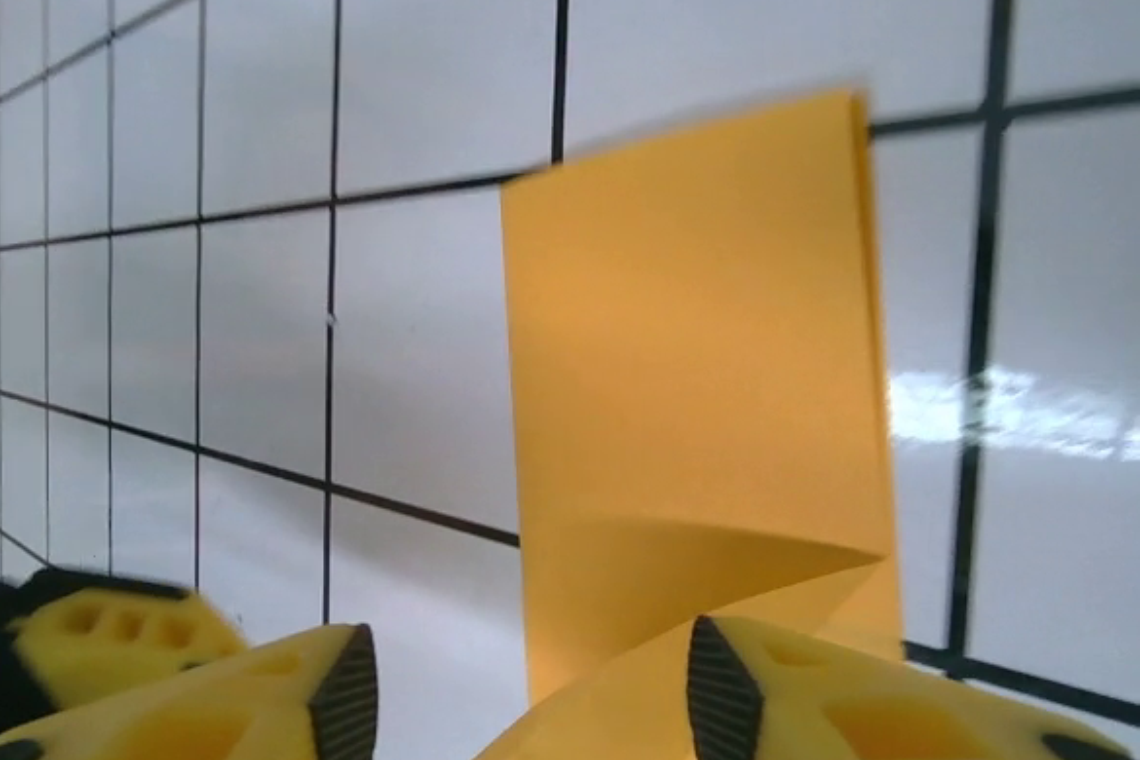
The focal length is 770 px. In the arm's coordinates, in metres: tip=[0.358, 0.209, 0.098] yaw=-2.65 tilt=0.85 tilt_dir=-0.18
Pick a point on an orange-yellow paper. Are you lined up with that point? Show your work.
Orange-yellow paper: at (696, 340)
Spot straight below the gripper: (815, 547)
Gap right in the image ~ -0.026 m
Gap up in the image ~ 0.045 m
Image right, in the arm's axes = (cos(yaw), sin(yaw)) = (cos(-2.65), sin(-2.65)) = (-0.882, -0.472)
Image up, in the arm's axes = (-sin(yaw), cos(yaw)) = (0.472, -0.882)
Move = gap right * image right + gap up * image up = -0.026 * (-0.882, -0.472) + 0.045 * (0.472, -0.882) = (0.044, -0.027) m
Target = tip + move = (0.358, 0.209) + (0.044, -0.027) = (0.402, 0.182) m
Length of the move = sqrt(0.044**2 + (-0.027)**2) = 0.052 m
Lined up (within 0.02 m)? 0.052 >= 0.02, so no
